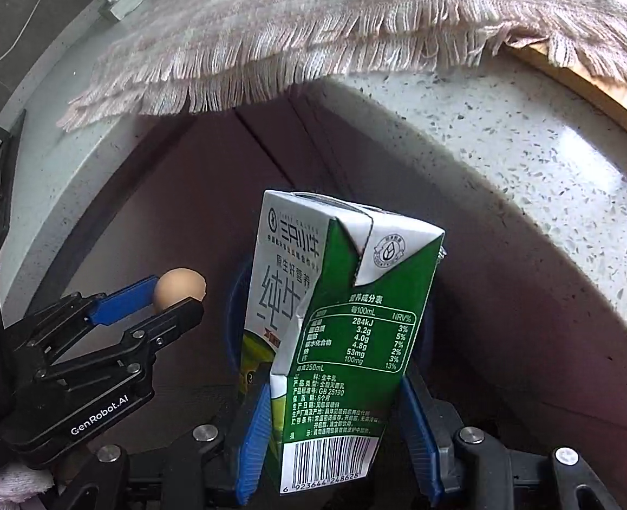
Input: From the camera's point of view, is point (566,81) more than 20 cm away?
Output: Nope.
Input: From the camera's point of view, is point (204,42) more than 30 cm away?
Output: Nope.
Input: From the camera's point of view, is point (334,108) more than 8 cm away?
Output: Yep.
Input: From the camera's point of view, is point (428,469) more than 10 cm away?
Output: Nope.
